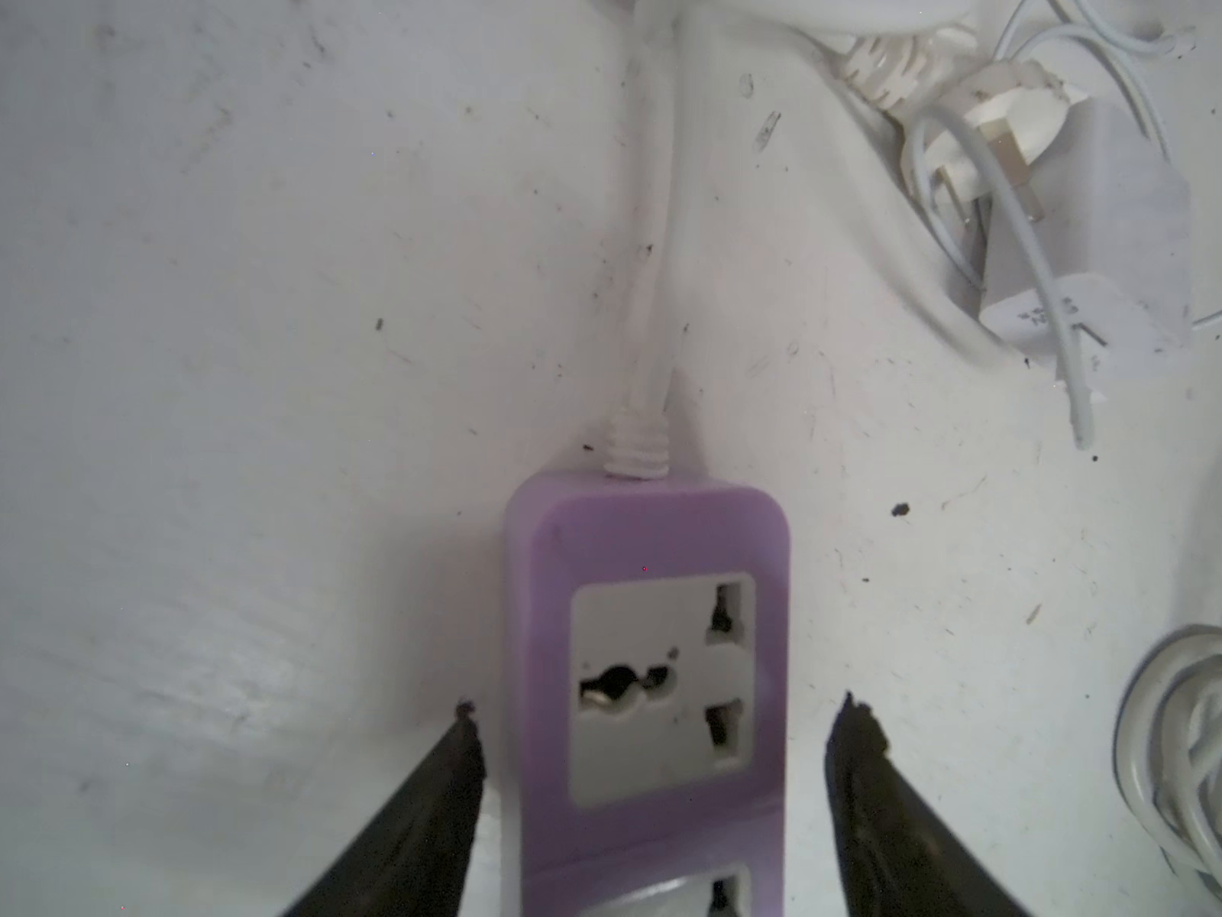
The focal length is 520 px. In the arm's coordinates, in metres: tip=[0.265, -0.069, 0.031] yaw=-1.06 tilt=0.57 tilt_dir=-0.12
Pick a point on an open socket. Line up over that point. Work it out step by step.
Open socket: at (661, 690)
Spot straight below the gripper: (645, 745)
Offset right in the picture: about 0.003 m
Offset up in the picture: about 0.009 m
Picture right, in the arm's axes = (cos(yaw), sin(yaw)) = (cos(-1.06), sin(-1.06)) = (0.489, -0.872)
Picture up, in the arm's axes = (-sin(yaw), cos(yaw)) = (0.872, 0.489)
Move = offset right * picture right + offset up * picture up = 0.003 * (0.489, -0.872) + 0.009 * (0.872, 0.489) = (0.009, 0.002) m
Goal = tip + move = (0.265, -0.069) + (0.009, 0.002) = (0.274, -0.067) m
Distance to move = sqrt(0.009^2 + 0.002^2) = 0.009 m
Lined up before the move (within 0.02 m)? 0.009 < 0.02, so yes
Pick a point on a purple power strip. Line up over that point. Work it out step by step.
Purple power strip: at (635, 539)
Spot straight below the gripper: (645, 745)
Offset right in the picture: about -0.003 m
Offset up in the picture: about 0.035 m
Picture right, in the arm's axes = (cos(yaw), sin(yaw)) = (cos(-1.06), sin(-1.06)) = (0.489, -0.872)
Picture up, in the arm's axes = (-sin(yaw), cos(yaw)) = (0.872, 0.489)
Move = offset right * picture right + offset up * picture up = -0.003 * (0.489, -0.872) + 0.035 * (0.872, 0.489) = (0.029, 0.020) m
Goal = tip + move = (0.265, -0.069) + (0.029, 0.020) = (0.294, -0.049) m
Distance to move = sqrt(0.029^2 + 0.020^2) = 0.035 m
Lined up before the move (within 0.02 m)? 0.035 >= 0.02, so no
